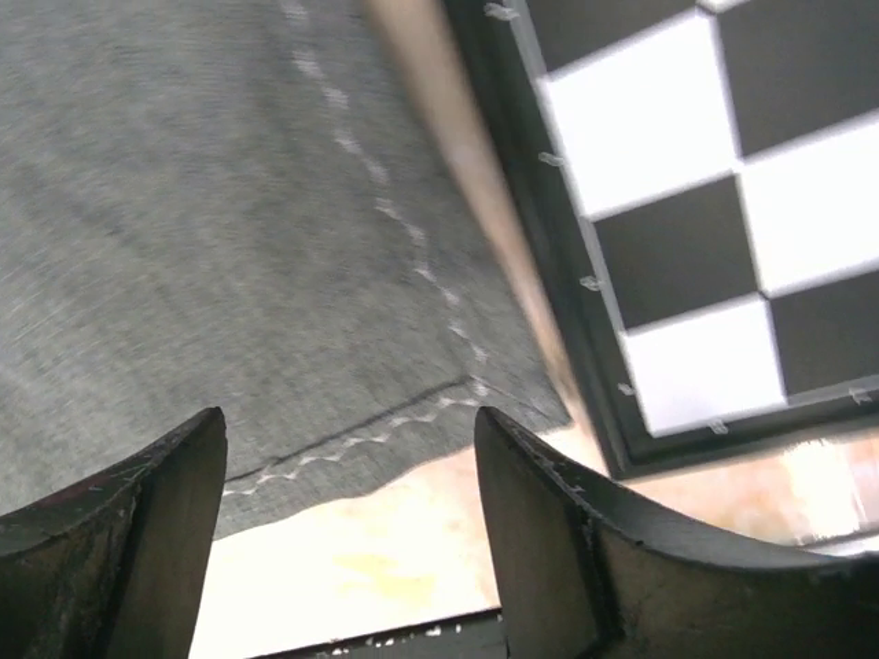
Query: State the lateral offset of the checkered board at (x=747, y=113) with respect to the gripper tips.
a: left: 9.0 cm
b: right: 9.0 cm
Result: b: right: 9.0 cm
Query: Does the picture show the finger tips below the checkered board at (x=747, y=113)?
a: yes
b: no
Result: a: yes
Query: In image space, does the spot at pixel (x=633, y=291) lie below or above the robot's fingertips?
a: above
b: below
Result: a: above
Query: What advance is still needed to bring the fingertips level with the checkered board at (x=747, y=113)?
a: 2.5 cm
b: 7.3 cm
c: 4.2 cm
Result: c: 4.2 cm
